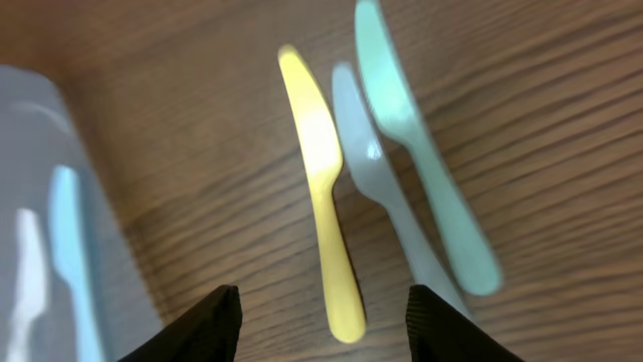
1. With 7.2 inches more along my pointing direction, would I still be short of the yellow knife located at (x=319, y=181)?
No
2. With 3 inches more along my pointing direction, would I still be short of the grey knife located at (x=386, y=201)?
Yes
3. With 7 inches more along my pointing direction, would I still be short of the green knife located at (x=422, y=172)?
No
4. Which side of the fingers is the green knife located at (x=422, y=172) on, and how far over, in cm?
It's 5.7 centimeters to the right.
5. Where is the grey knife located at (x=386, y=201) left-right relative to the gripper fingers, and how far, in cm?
Should be 3.8 centimeters to the right.
